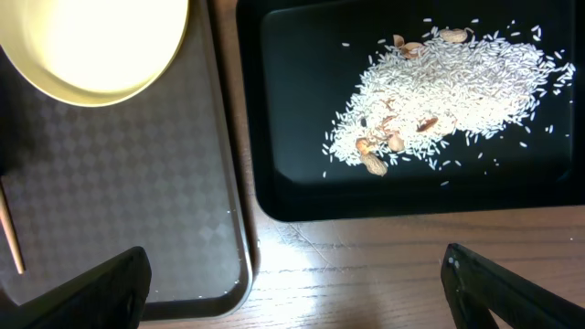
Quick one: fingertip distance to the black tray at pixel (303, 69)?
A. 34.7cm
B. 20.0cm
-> B
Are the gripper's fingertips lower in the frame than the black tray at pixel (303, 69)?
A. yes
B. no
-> A
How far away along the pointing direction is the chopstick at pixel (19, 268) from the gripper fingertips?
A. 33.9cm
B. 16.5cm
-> B
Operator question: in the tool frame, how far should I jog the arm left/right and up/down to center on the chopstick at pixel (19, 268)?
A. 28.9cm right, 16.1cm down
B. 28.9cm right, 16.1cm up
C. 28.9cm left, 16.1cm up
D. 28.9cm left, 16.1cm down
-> D
